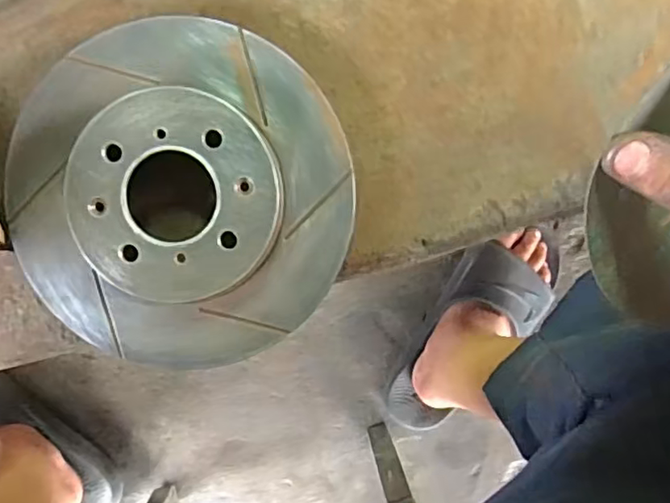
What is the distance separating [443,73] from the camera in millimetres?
459

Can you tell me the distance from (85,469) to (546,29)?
66.4cm

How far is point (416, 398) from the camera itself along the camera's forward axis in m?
0.675

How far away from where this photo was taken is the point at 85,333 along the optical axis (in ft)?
1.439

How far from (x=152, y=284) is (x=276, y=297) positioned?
9.0cm

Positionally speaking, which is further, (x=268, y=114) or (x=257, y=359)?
(x=257, y=359)

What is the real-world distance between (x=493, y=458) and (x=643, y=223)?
1.839 ft

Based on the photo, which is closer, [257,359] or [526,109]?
[526,109]

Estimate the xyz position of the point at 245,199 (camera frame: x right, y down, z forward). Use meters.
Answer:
(-0.063, -0.036, 0.415)

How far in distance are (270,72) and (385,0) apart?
0.105 m

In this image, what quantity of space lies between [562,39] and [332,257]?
0.239 metres

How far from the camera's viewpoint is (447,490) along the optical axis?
70.8cm

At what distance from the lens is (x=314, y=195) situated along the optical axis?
0.441 m

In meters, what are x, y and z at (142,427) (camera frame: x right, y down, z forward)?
(-0.234, 0.214, 0.699)

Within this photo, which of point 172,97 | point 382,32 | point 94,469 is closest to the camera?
point 172,97

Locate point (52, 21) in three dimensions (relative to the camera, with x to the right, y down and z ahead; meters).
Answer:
(-0.215, -0.174, 0.450)

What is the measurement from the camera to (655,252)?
0.782ft

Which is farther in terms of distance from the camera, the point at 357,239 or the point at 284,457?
the point at 284,457

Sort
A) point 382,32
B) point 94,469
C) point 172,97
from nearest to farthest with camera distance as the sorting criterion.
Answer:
1. point 172,97
2. point 382,32
3. point 94,469

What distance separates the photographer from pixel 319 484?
2.352 ft

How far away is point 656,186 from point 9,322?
18.04 inches

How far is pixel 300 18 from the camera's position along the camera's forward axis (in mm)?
455

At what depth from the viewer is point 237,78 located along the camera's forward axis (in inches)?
16.99
